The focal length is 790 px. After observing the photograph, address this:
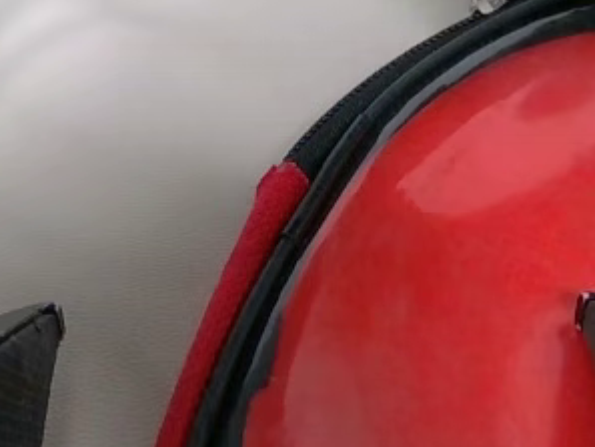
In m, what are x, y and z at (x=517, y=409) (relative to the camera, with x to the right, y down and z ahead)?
(0.027, 0.023, 0.099)

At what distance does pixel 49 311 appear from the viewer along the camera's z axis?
0.089m

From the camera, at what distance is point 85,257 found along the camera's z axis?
122 mm

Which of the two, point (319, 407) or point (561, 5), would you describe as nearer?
point (319, 407)

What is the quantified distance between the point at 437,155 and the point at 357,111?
1.4 centimetres

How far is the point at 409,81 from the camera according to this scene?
0.121 metres

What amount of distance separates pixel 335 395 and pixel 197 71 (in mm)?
80

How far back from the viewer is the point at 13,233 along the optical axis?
124mm

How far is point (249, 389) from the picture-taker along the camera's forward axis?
90mm

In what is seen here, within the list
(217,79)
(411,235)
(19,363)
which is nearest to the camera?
(19,363)

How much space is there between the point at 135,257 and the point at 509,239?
5.6 cm

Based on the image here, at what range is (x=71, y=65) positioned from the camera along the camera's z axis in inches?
5.89

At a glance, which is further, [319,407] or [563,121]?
[563,121]

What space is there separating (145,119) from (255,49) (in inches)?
1.13

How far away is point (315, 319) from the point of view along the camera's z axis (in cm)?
9.8

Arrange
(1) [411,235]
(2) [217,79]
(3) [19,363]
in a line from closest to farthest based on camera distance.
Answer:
1. (3) [19,363]
2. (1) [411,235]
3. (2) [217,79]

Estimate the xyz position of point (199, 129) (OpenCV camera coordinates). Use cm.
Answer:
(-1.8, -1.7, 14.2)

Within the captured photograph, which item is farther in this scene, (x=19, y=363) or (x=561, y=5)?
(x=561, y=5)

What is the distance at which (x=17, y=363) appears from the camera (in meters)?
0.079

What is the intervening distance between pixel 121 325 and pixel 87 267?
0.043 ft

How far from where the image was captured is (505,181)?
120mm

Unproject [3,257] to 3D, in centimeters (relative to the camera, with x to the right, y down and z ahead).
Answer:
(-4.7, 0.5, 12.1)
